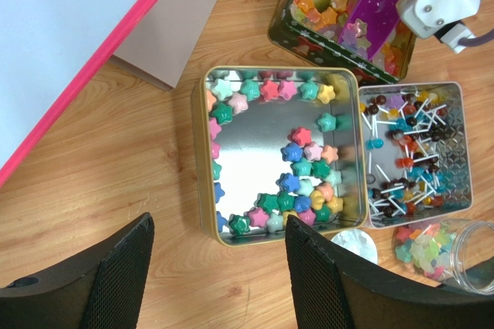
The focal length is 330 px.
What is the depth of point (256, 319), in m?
0.391
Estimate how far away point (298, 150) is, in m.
0.393
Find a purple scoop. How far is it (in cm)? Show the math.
Pixel: (377, 19)
Opposite edges: (351, 12), (392, 30)
Span in the image = √((392 - 351)² + (30 - 12)²) = 45 px
True span ≈ 5.8 cm
Depth = focal length × true span / span in the image = 330 × 5.8 / 45 = 42.5 cm
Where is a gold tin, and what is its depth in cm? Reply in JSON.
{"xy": [252, 139], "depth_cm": 38.8}
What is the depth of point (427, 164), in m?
0.450
